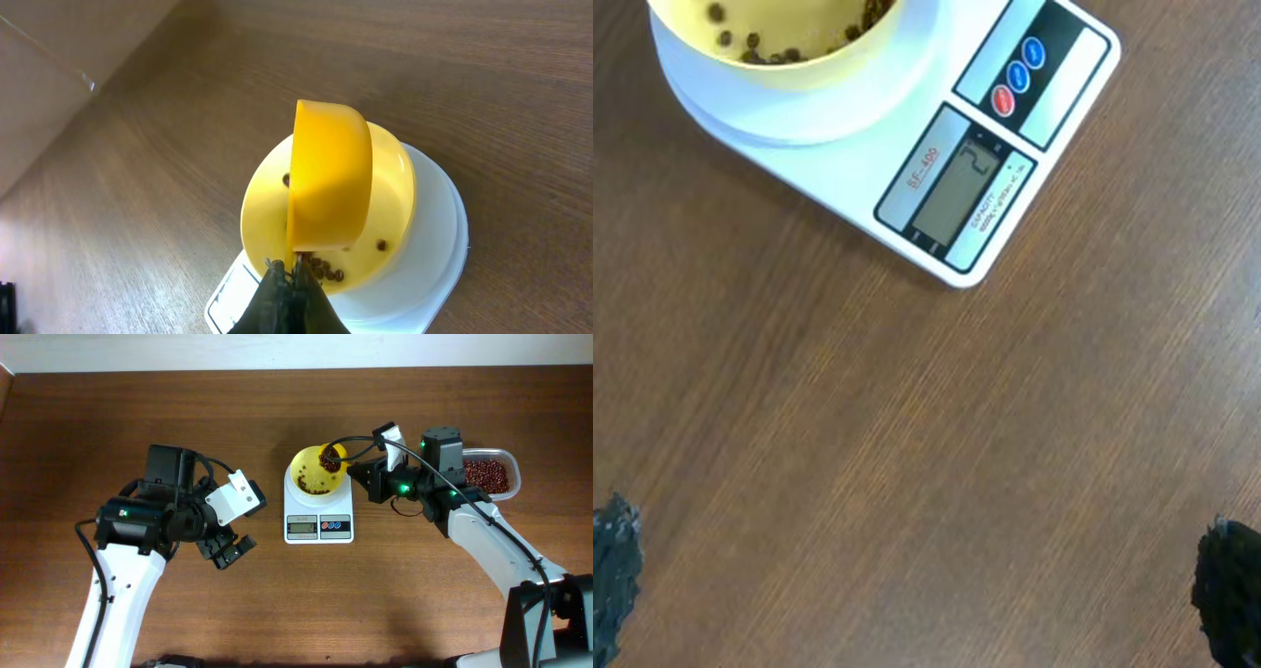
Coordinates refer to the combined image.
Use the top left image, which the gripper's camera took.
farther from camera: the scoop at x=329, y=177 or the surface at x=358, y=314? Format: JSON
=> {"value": "surface at x=358, y=314"}
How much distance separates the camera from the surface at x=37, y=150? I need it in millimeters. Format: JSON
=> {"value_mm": 736}
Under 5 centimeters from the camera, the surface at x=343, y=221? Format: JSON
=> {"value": false}
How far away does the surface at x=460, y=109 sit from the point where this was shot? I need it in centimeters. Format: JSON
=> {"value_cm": 26.6}
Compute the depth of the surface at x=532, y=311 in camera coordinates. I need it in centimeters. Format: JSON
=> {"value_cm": 18.0}
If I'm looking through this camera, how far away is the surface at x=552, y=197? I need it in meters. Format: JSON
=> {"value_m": 0.203}
